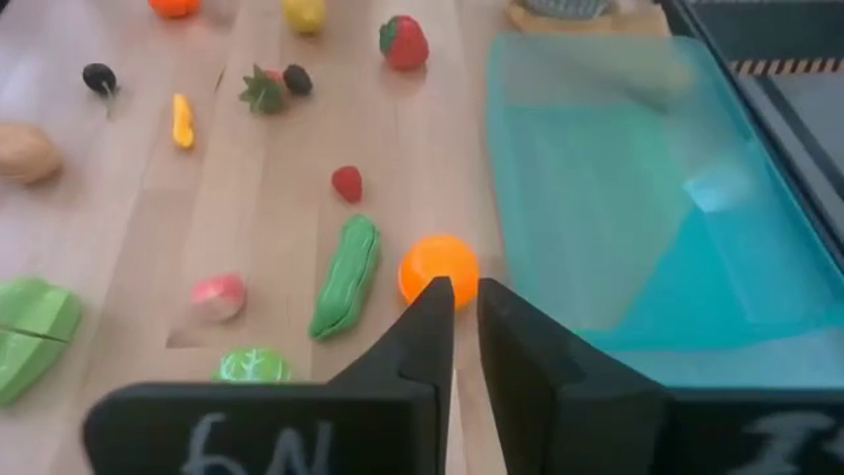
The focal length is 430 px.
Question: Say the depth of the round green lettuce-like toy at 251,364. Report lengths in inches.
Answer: 9.3

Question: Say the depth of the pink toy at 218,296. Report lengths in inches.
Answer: 10.6

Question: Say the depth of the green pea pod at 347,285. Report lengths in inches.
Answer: 10.9

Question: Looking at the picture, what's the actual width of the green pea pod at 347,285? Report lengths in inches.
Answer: 1.2

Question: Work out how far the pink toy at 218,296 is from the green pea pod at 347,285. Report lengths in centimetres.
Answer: 8.2

